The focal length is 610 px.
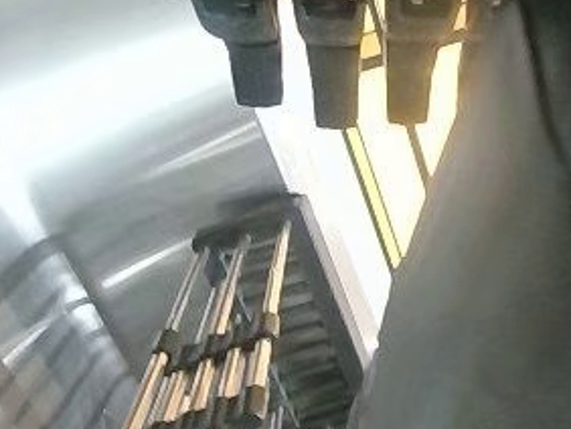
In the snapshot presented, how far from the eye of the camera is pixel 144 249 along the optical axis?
1.793 feet

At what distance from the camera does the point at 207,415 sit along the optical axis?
0.312m

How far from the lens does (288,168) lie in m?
0.496

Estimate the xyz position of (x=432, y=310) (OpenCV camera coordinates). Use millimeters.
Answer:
(18, 12, 75)

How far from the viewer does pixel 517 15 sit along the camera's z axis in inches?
2.27

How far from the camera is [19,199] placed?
0.533 metres

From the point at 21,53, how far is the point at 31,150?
7.5 cm

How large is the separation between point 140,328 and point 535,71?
0.556 m

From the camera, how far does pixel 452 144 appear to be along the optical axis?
6.9cm

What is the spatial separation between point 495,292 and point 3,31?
499 millimetres

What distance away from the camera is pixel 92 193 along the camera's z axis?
53.1 cm

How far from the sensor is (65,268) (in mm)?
560

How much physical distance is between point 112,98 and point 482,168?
1.528ft

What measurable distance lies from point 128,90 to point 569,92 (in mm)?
470

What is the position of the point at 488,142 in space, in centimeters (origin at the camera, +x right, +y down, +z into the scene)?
(2.1, -0.8, 6.2)

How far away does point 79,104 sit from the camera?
50.2 cm

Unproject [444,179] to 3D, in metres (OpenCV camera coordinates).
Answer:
(0.019, -0.004, 0.071)
